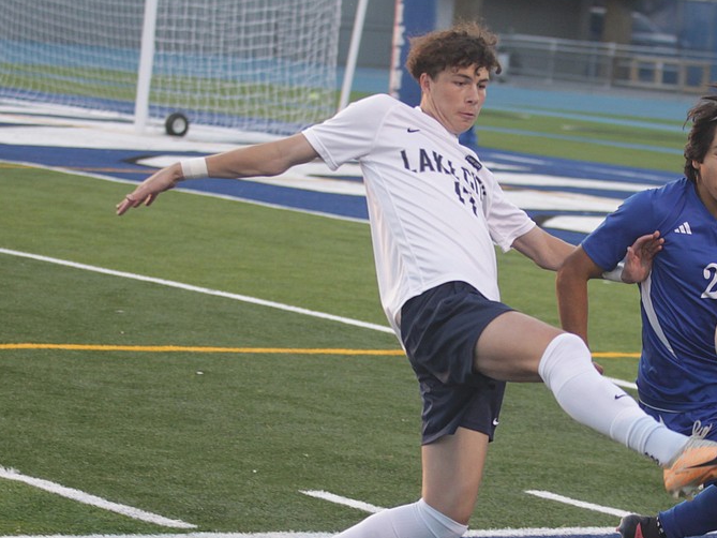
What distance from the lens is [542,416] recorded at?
8.22 metres

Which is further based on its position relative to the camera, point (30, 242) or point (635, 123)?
point (635, 123)

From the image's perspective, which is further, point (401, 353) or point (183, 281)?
point (183, 281)

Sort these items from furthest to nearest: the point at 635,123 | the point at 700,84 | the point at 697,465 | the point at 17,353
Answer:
the point at 700,84 > the point at 635,123 > the point at 17,353 > the point at 697,465

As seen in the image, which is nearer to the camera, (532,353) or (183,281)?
(532,353)

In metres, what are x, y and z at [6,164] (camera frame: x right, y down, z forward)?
(-3.52, -1.05, 16.73)

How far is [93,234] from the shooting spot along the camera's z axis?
492 inches

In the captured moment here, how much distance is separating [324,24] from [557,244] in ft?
58.7

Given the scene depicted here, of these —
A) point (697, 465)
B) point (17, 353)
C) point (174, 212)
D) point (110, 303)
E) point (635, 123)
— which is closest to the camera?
point (697, 465)

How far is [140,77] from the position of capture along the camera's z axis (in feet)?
67.2

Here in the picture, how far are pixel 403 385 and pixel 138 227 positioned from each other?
5111 millimetres

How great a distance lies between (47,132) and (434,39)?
54.0 ft

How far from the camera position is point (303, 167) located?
1931 cm

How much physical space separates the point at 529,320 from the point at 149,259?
295 inches

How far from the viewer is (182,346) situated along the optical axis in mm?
8921

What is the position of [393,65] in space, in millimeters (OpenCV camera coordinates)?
(468, -2669, 21669)

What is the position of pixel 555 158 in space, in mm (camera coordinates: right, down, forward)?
(2906, -1637, 24130)

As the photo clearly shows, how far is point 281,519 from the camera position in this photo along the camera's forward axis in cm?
599

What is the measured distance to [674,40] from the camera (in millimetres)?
54462

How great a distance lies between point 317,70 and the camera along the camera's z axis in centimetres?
2432

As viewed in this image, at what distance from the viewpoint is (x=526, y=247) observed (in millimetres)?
5302

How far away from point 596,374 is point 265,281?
278 inches

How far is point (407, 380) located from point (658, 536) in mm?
3414
